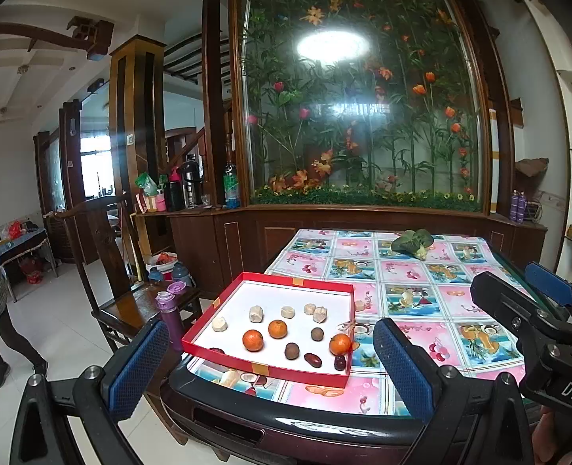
The spot at x=133, y=435 sits six hundred fifty-three millimetres from the camera.
The spot at x=100, y=125 sits three thousand seven hundred eleven millimetres from the camera.
The spot at x=109, y=276 sits nine hundred forty-two millimetres from the camera.
The spot at x=422, y=261 sits six hundred seventy-one millimetres from the camera.
The spot at x=324, y=165 sits one thousand five hundred eighty-five millimetres from the camera.
The spot at x=276, y=197 sits one thousand seven hundred thirty-seven millimetres from the camera.
The photo places the spot at x=409, y=383 at a depth of sixty-nine millimetres.
